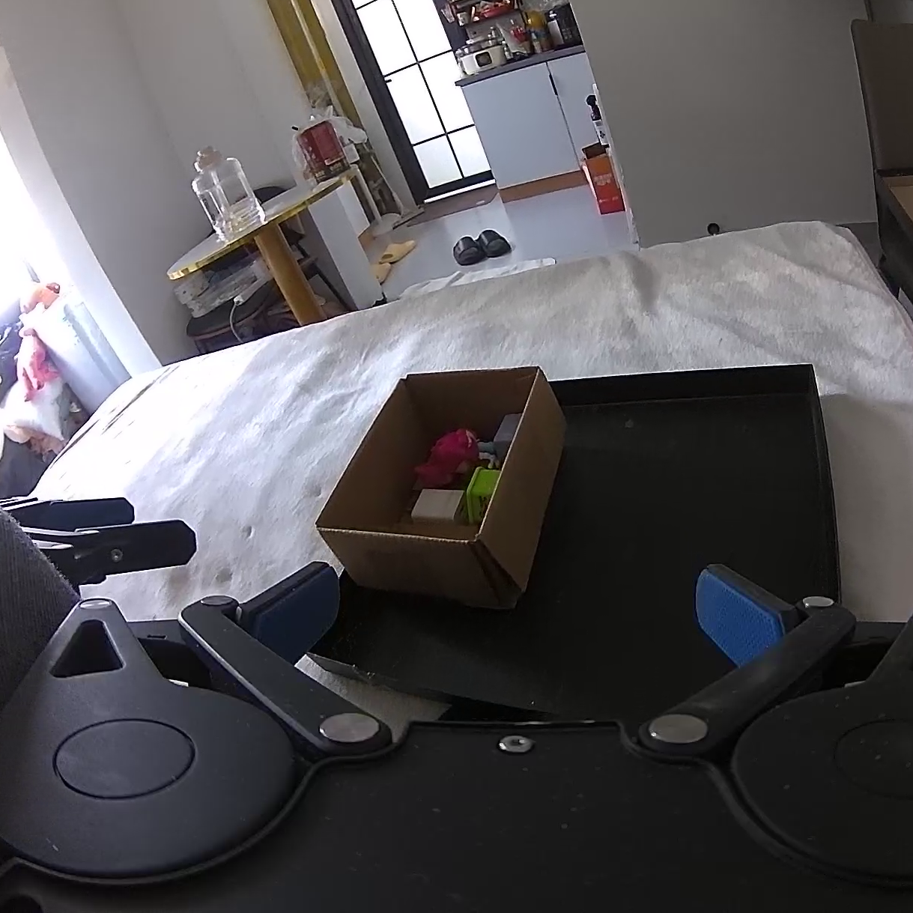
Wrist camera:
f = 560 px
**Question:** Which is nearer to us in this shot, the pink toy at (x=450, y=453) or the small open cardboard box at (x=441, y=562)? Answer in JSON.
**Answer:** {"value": "small open cardboard box"}

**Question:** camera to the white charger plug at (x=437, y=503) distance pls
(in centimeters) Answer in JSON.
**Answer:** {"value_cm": 48.7}

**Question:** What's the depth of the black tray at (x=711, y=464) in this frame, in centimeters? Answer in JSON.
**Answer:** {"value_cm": 45.3}

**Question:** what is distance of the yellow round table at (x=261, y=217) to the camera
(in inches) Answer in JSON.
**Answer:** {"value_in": 40.1}

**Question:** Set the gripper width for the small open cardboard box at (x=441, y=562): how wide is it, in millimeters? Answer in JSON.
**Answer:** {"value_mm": 169}

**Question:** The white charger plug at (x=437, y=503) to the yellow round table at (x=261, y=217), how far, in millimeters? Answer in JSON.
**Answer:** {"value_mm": 868}

